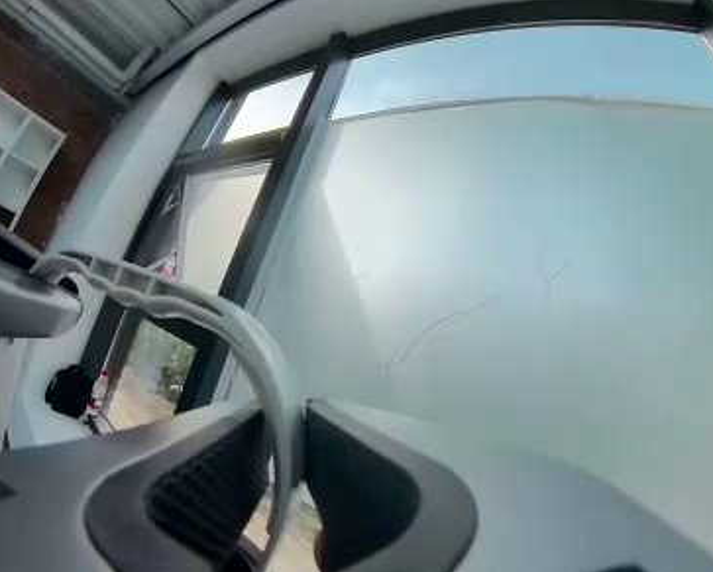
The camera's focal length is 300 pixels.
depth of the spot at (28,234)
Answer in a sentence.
The spot at (28,234) sits 1315mm from the camera.
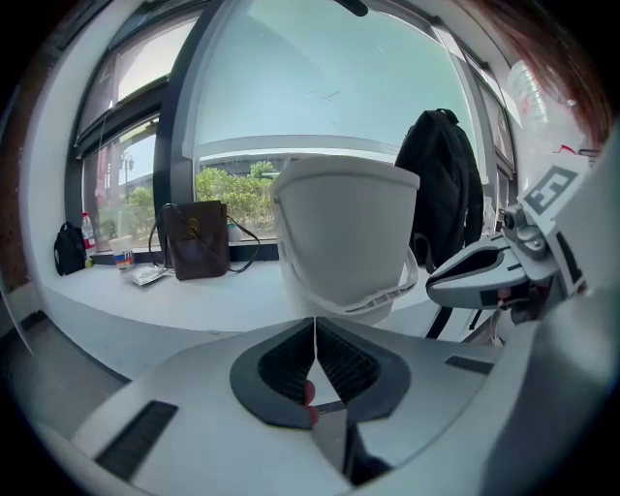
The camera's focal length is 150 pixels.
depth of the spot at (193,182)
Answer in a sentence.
The spot at (193,182) sits 397mm from the camera.
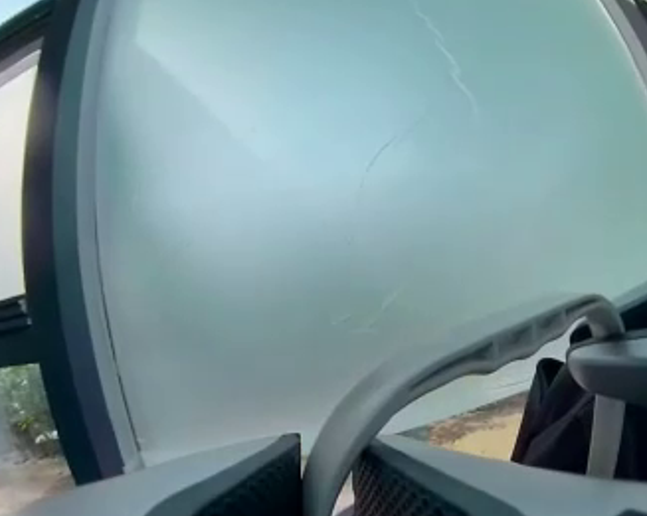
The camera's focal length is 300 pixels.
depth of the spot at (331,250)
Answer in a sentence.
The spot at (331,250) sits 513mm from the camera.
